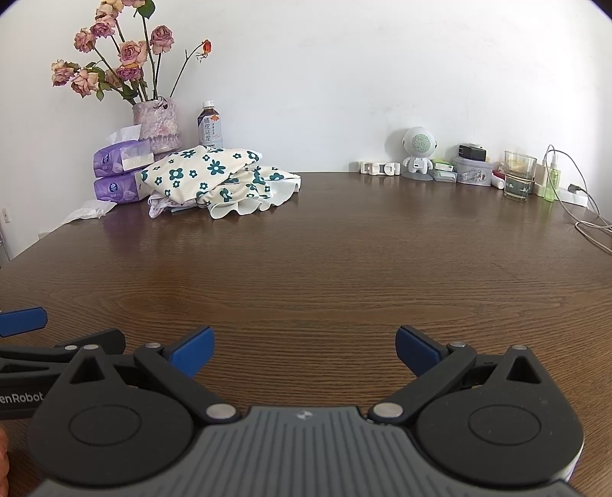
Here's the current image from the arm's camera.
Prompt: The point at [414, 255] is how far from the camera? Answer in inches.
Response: 11.7

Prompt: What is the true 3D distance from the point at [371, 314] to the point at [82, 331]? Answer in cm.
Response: 24.8

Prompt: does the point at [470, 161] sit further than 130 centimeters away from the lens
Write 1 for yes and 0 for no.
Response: 0

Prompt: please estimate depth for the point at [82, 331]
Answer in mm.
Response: 189

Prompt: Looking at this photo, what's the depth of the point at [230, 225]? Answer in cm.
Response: 39.5

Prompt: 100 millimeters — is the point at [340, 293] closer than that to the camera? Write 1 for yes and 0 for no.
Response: 0

